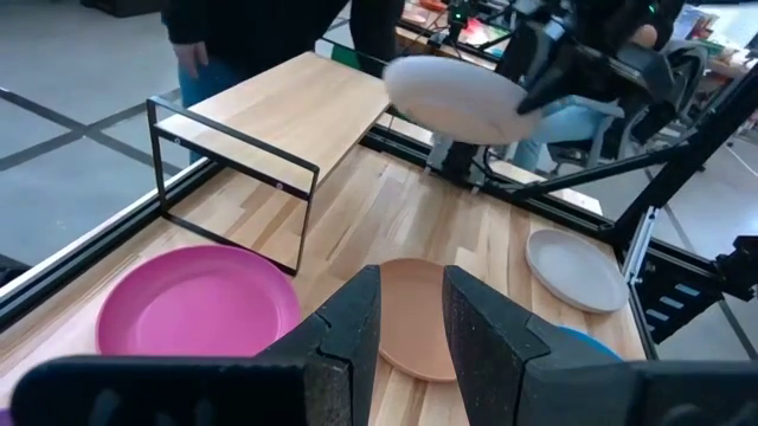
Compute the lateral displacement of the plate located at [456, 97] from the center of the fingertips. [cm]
Roughly 6.8 centimeters right.
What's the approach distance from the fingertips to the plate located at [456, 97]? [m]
The plate located at [456, 97]: 0.328 meters.
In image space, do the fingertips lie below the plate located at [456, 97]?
Yes.
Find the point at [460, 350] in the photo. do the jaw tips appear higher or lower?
In the photo, the jaw tips appear higher than the point at [460, 350].
